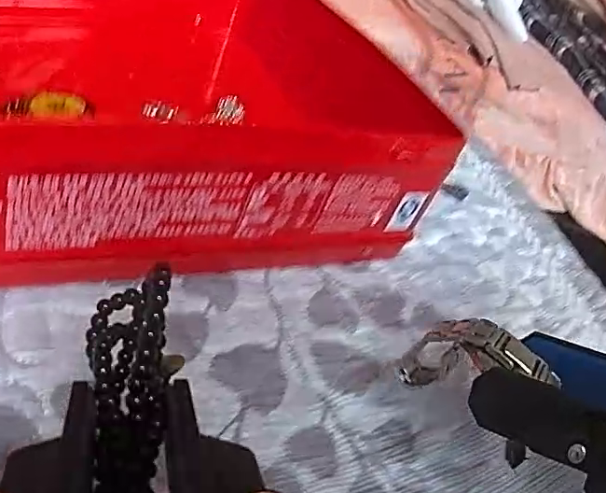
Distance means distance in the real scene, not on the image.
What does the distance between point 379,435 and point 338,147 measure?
10.1 cm

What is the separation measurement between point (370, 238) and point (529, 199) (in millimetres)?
200

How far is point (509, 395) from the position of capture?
0.495ft

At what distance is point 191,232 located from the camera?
7.74 inches

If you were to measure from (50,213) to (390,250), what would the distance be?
15.9 cm

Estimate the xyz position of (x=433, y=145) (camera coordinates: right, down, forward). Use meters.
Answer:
(0.054, -0.040, 0.225)

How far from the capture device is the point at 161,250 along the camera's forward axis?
0.20 m

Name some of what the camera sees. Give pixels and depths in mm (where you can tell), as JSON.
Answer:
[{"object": "red tin", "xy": [127, 219], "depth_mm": 178}, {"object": "steel watch", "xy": [461, 345], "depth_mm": 180}, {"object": "black bead bracelet", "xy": [130, 359]}]

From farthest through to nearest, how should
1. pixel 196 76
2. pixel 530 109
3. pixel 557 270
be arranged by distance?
1. pixel 530 109
2. pixel 196 76
3. pixel 557 270

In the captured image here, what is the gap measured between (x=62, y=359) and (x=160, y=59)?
0.25 m

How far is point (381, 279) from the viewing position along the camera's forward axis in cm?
26.0

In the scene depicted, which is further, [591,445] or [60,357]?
[60,357]

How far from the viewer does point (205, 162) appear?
0.580ft

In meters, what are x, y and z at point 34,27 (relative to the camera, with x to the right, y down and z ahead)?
(-0.162, -0.142, 0.317)

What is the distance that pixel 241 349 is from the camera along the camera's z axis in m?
0.20

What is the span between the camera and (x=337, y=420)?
0.638 ft

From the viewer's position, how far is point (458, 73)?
0.87 m

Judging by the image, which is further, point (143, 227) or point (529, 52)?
point (529, 52)
